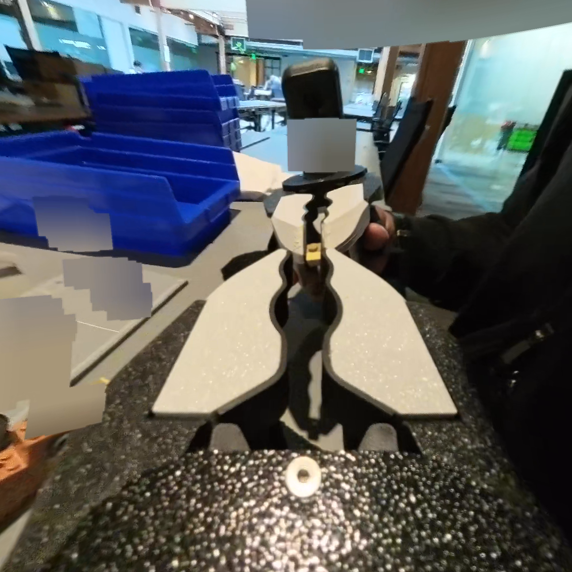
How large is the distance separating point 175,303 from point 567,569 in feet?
1.01

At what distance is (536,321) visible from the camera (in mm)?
196

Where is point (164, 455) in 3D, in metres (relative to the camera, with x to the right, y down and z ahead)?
(-0.023, 0.032, 0.058)

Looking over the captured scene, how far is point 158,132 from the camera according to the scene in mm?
679

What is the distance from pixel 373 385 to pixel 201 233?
39.8 cm

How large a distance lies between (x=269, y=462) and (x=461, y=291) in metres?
0.35

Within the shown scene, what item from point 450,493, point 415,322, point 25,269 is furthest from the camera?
point 25,269

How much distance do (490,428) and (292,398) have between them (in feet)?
0.58

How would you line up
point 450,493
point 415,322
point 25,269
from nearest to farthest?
point 450,493 < point 415,322 < point 25,269

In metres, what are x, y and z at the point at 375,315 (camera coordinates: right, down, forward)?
(0.027, 0.009, 0.087)

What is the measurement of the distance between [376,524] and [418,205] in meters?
1.84

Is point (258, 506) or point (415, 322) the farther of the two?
point (415, 322)

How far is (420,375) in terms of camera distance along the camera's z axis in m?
0.07

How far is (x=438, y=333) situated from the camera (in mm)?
80

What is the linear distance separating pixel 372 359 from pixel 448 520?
0.113 feet

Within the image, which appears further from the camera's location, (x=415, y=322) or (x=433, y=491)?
(x=415, y=322)

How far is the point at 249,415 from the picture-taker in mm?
70

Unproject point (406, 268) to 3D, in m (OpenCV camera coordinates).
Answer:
(0.137, -0.021, 0.324)

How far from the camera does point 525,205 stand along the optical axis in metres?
0.30

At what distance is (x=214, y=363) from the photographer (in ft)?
0.25

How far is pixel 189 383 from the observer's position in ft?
0.23

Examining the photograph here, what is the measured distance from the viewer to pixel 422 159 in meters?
1.49
